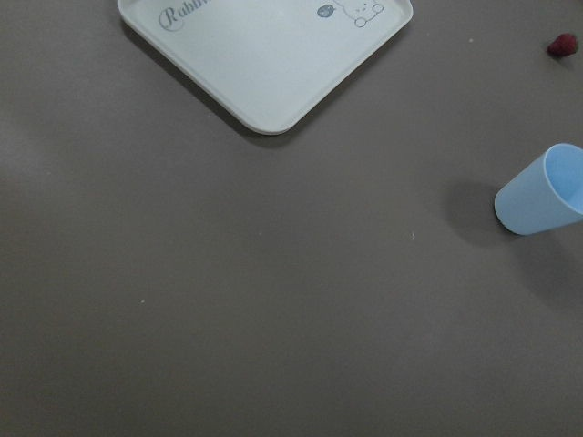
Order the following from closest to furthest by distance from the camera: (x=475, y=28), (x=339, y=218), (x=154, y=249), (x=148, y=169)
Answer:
(x=154, y=249) < (x=148, y=169) < (x=339, y=218) < (x=475, y=28)

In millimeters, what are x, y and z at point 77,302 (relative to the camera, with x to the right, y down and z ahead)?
(-160, 61, 317)

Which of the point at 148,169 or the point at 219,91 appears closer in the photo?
the point at 148,169

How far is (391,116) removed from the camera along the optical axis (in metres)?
0.47

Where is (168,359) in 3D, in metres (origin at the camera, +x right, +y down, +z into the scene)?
(-0.093, 0.104, 0.319)

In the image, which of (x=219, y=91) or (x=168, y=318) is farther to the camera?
(x=219, y=91)

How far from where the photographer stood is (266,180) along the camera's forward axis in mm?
399

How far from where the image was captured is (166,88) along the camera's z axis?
1.332 feet

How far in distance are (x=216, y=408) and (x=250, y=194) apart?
0.592ft

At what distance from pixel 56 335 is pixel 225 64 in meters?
0.29

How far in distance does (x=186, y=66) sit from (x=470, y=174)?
324mm

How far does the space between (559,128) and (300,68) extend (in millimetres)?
348

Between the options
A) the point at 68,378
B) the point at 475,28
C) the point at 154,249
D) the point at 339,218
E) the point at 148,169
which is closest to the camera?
the point at 68,378

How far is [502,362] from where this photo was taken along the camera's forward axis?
393 mm

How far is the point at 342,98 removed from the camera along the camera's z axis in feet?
1.51

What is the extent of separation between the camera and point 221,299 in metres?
0.35

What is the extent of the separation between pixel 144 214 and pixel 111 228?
2.8 cm

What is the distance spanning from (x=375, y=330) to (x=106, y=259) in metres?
0.23

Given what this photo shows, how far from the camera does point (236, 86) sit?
0.43m

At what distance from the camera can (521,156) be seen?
0.50 meters

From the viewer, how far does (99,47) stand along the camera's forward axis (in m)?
0.40

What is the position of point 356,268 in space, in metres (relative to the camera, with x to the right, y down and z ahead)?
(0.059, 0.043, 0.390)

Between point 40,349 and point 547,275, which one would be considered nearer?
point 40,349
